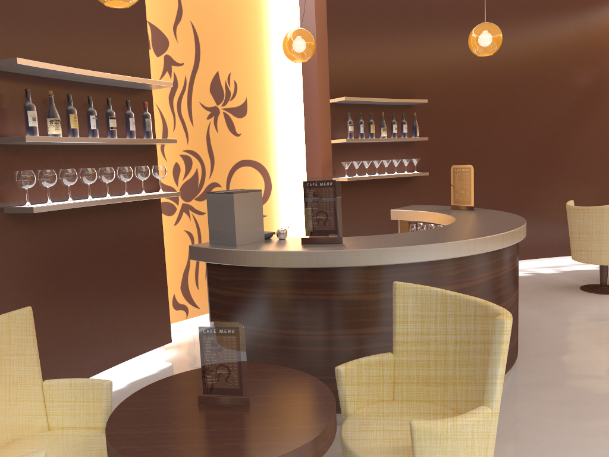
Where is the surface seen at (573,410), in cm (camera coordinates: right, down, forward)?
(167, 113, 329)

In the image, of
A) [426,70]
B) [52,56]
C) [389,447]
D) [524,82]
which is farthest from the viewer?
[524,82]

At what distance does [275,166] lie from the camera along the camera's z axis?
6.36m

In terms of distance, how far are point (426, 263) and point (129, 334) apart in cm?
246

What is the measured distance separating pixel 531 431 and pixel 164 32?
4.66m

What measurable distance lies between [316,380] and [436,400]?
0.62m

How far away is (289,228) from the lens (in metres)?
6.59

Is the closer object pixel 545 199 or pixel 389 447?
pixel 389 447

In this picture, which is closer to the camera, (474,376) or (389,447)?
(389,447)

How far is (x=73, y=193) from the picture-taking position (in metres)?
3.73

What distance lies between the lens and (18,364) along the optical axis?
2325 millimetres

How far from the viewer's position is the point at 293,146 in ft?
21.5

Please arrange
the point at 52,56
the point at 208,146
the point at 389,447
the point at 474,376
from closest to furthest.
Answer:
the point at 389,447
the point at 474,376
the point at 52,56
the point at 208,146

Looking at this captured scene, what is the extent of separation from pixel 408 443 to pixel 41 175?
269 centimetres

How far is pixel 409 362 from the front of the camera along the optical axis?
2515 millimetres

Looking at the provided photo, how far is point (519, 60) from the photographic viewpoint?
7036 mm

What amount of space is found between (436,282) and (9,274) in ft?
8.65

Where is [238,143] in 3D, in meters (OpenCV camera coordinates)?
(-0.75, -0.96, 5.94)

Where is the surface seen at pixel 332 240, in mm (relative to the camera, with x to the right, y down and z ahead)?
(175, 75, 3258)

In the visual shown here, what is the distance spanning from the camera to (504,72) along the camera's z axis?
700cm

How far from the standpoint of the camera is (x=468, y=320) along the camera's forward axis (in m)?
2.33

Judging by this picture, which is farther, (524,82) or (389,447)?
(524,82)

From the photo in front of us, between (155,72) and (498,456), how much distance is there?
4.40 meters
